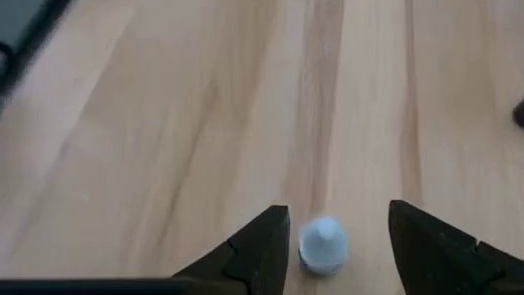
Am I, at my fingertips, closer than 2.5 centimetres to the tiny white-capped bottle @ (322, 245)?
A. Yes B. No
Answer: A. Yes
